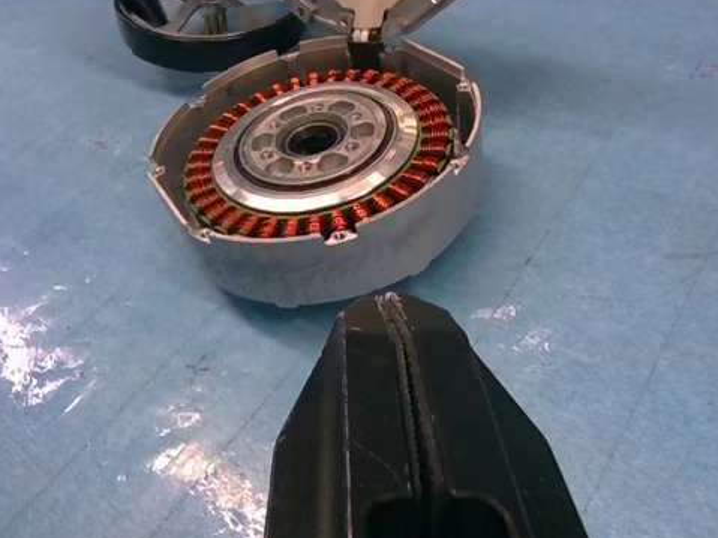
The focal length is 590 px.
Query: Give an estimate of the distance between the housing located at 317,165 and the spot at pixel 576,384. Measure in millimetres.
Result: 84
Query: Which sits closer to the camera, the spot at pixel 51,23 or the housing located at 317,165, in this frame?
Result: housing located at 317,165
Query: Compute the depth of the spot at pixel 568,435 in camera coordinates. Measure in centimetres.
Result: 13.5
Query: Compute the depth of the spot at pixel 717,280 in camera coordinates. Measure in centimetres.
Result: 15.4
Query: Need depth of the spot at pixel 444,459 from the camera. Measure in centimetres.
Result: 6.4
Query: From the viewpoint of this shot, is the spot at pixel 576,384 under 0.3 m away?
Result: Yep.
